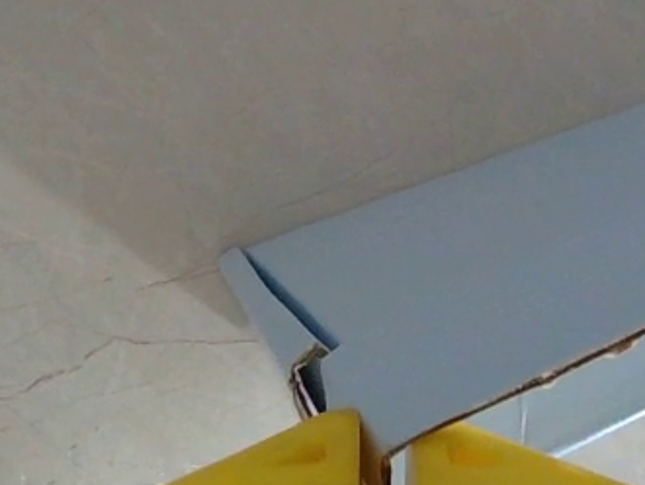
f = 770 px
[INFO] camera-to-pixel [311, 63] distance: 9.3 inches.
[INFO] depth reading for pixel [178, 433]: 9.5 inches.
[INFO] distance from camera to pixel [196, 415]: 9.5 inches.
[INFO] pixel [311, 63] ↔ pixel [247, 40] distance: 0.8 inches.
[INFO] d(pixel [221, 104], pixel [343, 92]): 1.5 inches.
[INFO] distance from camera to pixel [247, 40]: 9.1 inches.
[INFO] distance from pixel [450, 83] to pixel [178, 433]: 5.4 inches.
